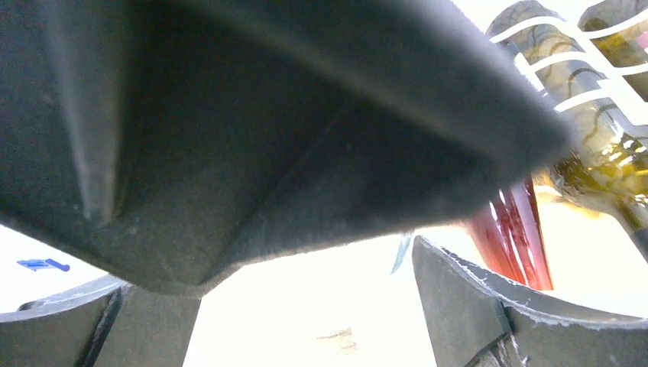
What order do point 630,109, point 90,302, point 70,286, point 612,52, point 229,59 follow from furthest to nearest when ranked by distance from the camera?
point 70,286 > point 612,52 > point 630,109 > point 90,302 > point 229,59

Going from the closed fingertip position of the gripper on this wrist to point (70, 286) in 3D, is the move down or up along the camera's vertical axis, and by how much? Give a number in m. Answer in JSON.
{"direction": "down", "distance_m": 0.066}

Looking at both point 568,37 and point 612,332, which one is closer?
point 612,332

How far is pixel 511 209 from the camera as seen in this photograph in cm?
22.1

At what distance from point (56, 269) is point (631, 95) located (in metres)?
0.47

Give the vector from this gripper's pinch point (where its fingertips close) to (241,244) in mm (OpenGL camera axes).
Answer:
(-8, 14, 91)

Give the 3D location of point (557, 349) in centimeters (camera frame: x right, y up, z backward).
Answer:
(3.9, -2.8, -5.5)

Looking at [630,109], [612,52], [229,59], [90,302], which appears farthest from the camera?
[612,52]

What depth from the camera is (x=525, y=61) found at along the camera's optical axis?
0.28 m

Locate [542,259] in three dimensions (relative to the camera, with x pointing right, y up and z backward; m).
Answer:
(0.135, -0.047, -0.206)

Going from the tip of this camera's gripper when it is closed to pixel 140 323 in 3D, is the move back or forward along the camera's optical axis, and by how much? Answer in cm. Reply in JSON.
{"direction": "back", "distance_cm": 5.8}

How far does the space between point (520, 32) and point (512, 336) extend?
0.30 metres

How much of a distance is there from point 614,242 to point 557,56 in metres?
0.15

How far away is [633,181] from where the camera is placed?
0.715 ft

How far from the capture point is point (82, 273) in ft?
0.94

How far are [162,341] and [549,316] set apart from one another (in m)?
0.10

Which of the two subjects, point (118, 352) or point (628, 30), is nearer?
point (118, 352)

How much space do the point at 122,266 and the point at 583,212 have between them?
0.33m

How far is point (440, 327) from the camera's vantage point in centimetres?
11.0

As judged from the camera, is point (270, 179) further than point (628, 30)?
No

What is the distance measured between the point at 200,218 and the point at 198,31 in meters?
0.03

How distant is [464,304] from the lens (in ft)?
0.30

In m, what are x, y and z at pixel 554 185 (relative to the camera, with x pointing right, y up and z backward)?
(0.181, 0.000, -0.261)

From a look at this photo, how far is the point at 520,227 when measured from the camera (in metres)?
0.21

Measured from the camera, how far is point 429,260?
0.12m

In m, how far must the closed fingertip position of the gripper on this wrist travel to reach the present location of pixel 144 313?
0.07

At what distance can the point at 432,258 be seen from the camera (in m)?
0.12
